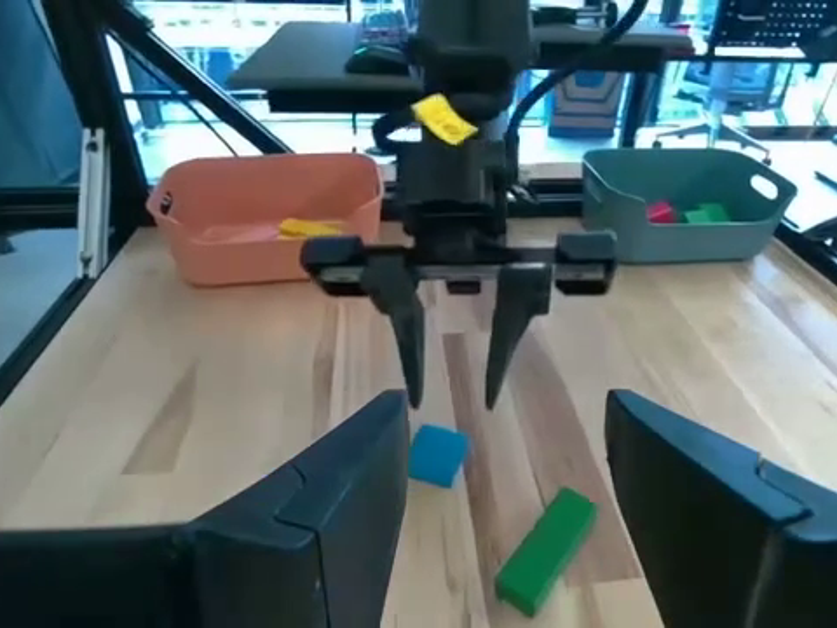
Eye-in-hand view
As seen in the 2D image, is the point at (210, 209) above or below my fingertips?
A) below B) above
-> B
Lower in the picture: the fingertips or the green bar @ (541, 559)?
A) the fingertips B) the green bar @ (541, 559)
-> B
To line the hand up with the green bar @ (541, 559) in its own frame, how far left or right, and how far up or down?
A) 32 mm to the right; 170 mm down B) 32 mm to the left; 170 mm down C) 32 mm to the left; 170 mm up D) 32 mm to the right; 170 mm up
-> A
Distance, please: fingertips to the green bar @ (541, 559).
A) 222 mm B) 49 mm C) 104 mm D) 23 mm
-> A
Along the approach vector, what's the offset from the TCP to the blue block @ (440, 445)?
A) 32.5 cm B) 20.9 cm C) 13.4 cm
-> B
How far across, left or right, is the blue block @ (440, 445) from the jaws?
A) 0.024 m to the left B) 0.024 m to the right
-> A
